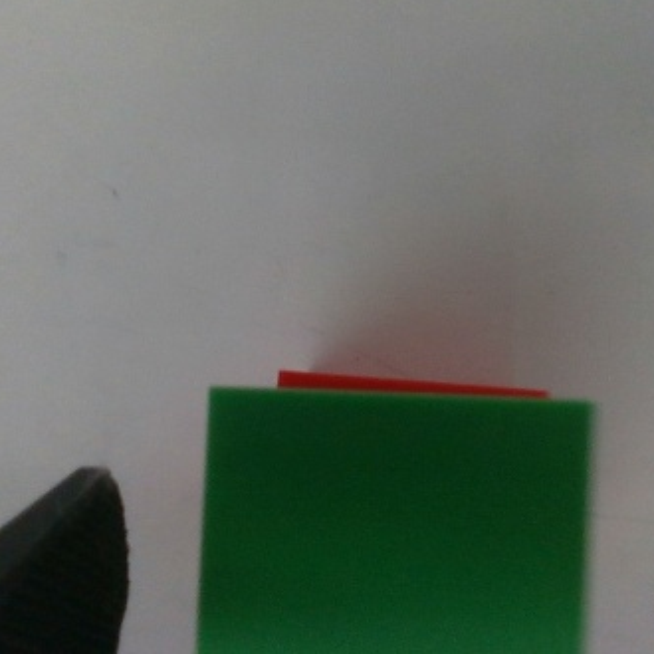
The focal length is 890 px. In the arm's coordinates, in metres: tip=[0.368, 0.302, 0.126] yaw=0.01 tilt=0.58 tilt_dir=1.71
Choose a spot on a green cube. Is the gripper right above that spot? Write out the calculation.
Green cube: at (395, 516)
Spot straight below the gripper: (389, 543)
Gap right in the image: about 0.001 m
Gap up in the image: about 0.004 m
Image right, in the arm's axes = (cos(yaw), sin(yaw)) = (cos(0.01), sin(0.01)) = (1.000, 0.010)
Image up, in the arm's axes = (-sin(yaw), cos(yaw)) = (-0.010, 1.000)
Move = gap right * image right + gap up * image up = 0.001 * (1.000, 0.010) + 0.004 * (-0.010, 1.000) = (0.001, 0.004) m
New position = tip + move = (0.368, 0.302) + (0.001, 0.004) = (0.369, 0.306) m
Length of the move = sqrt(0.001^2 + 0.004^2) = 0.004 m
Lined up (within 0.02 m)? 0.004 < 0.02, so yes
